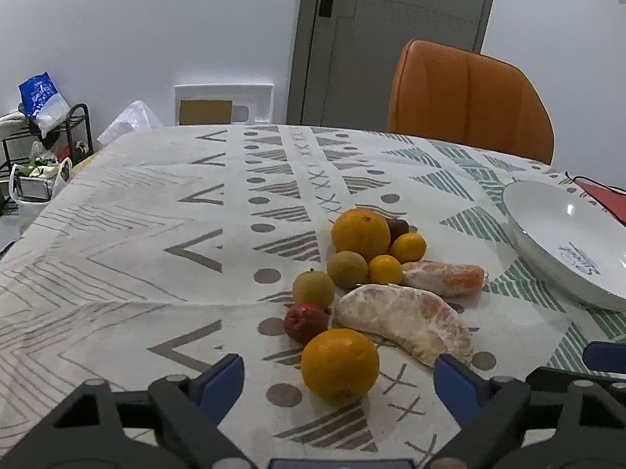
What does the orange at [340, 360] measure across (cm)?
In reality, the orange at [340, 360] is 3.9 centimeters wide.

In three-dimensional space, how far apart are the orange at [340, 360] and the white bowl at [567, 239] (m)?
Taking depth into account, the orange at [340, 360] and the white bowl at [567, 239] are 0.330 meters apart.

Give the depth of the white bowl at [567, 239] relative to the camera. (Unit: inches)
The white bowl at [567, 239] appears at a camera distance of 14.3 inches.

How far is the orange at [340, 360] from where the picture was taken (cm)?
In camera coordinates, the orange at [340, 360] has a depth of 17.1 centimeters.

